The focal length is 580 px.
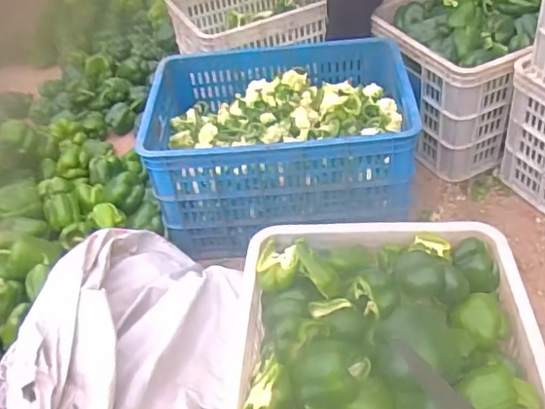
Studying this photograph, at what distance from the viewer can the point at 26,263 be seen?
1.058 metres

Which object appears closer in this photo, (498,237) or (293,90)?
(498,237)

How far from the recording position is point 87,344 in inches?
29.87

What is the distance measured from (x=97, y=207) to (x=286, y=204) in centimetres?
36.7

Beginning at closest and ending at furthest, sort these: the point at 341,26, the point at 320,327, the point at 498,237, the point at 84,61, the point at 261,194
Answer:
the point at 320,327 < the point at 498,237 < the point at 261,194 < the point at 341,26 < the point at 84,61

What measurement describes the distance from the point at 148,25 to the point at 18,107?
0.477m

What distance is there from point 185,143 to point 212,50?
25.0 cm

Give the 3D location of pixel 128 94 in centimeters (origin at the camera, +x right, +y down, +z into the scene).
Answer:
(-39.8, -30.4, 163.0)

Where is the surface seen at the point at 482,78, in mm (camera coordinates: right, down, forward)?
(416, -250, 1137)

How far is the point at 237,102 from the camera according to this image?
1247 mm

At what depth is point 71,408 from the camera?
72.8 cm

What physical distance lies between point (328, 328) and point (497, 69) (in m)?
0.719

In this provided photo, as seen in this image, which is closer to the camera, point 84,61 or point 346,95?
point 346,95

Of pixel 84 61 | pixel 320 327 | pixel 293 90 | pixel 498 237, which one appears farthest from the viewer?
pixel 84 61

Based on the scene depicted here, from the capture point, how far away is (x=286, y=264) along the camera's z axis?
0.767 meters

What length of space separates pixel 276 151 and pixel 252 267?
30.1 centimetres

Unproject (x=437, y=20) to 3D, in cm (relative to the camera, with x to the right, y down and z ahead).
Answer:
(36.4, -40.4, 126.7)

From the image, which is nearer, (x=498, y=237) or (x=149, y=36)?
(x=498, y=237)

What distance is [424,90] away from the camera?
123.9 centimetres

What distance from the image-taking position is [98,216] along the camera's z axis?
1137 millimetres

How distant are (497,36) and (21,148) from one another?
1055 mm

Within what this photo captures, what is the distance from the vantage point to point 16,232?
1.076 m

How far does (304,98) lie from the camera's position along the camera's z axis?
47.64 inches
